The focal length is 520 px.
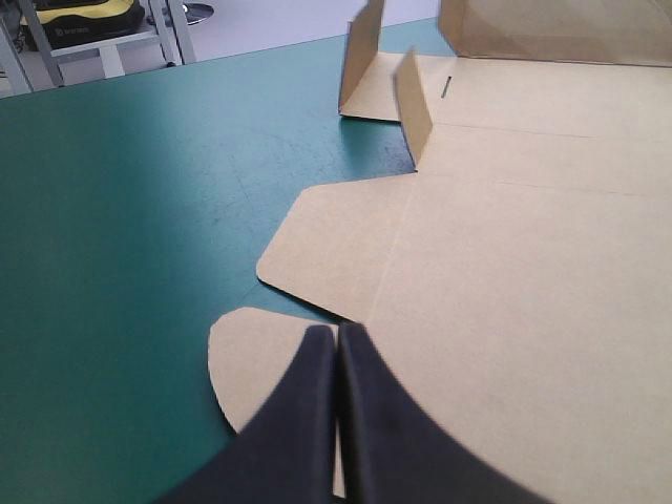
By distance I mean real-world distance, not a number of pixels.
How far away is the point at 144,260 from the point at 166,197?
84 millimetres

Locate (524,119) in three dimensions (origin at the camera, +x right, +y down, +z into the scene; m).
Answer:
(0.193, -0.107, 0.523)

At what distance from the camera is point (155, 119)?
589mm

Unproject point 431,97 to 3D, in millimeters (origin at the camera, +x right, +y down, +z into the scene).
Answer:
(110, -143, 576)

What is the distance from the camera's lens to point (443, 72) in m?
0.622

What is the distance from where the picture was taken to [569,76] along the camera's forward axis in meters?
0.593

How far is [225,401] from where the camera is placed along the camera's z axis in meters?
0.295

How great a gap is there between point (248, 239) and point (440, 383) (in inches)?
7.35

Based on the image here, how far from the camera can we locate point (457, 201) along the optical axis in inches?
16.75

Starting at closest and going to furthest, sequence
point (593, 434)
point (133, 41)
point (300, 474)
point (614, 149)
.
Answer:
point (300, 474) < point (593, 434) < point (614, 149) < point (133, 41)

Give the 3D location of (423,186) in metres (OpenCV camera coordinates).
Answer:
(0.079, -0.034, 0.446)

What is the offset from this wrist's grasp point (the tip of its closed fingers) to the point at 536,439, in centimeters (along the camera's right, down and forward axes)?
(10.4, 7.9, 15.1)

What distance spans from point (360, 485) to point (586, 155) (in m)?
0.471

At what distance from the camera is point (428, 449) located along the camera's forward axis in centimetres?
6.9

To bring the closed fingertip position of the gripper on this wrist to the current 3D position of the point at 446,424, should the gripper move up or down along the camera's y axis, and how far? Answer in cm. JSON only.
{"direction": "down", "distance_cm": 7.4}

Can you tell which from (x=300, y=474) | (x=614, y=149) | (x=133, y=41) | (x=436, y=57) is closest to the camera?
(x=300, y=474)

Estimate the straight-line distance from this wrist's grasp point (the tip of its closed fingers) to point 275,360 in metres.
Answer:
0.204

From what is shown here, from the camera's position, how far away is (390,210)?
1.388 ft

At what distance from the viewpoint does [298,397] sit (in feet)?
0.279

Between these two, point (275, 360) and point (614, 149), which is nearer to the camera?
point (275, 360)

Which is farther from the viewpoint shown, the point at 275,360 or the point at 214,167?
the point at 214,167

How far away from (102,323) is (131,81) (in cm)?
44.0

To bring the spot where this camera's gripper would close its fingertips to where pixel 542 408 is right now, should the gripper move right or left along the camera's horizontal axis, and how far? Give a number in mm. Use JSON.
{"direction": "right", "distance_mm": 112}

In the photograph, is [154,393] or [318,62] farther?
[318,62]

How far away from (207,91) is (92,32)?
4.642 ft

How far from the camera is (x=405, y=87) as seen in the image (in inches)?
18.51

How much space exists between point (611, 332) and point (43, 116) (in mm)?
619
